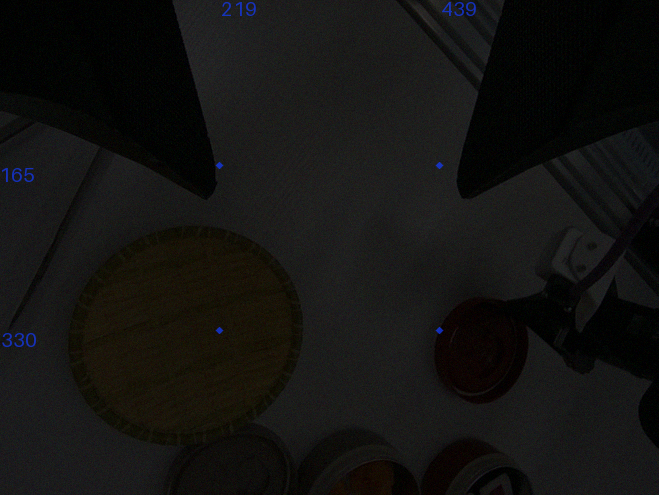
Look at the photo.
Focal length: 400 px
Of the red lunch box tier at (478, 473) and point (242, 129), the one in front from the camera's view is point (242, 129).
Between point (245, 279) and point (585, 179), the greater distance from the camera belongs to point (585, 179).
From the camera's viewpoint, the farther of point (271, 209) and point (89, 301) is point (271, 209).
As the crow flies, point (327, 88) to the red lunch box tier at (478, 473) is 0.40 m.
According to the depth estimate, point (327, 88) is 0.37 m from the camera.
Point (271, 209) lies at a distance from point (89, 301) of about 0.16 m.
